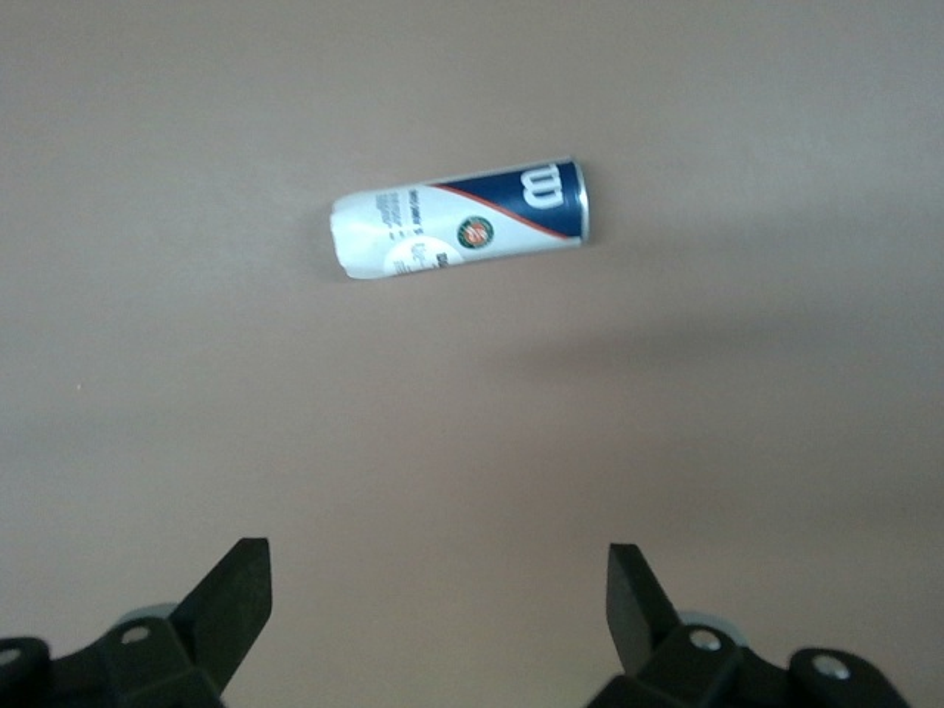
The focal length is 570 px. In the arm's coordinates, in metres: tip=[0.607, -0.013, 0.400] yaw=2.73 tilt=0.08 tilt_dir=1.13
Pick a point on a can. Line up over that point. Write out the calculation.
Can: pixel (525, 207)
Where the gripper would land: (467, 353)
Offset right in the picture ≈ 0.052 m
Offset up in the picture ≈ 0.132 m
Picture right, in the arm's axes = (cos(yaw), sin(yaw)) = (cos(2.73), sin(2.73)) = (-0.916, 0.400)
Picture up, in the arm's axes = (-sin(yaw), cos(yaw)) = (-0.400, -0.916)
Move = offset right × picture right + offset up × picture up = 0.052 × (-0.916, 0.400) + 0.132 × (-0.400, -0.916) = (-0.100, -0.100) m
New position = tip + move = (0.607, -0.013) + (-0.100, -0.100) = (0.507, -0.113) m
Length of the move = √((-0.100)² + (-0.100)²) = 0.141 m
Lined up already (within 0.02 m)? 0.141 ≥ 0.02, so no
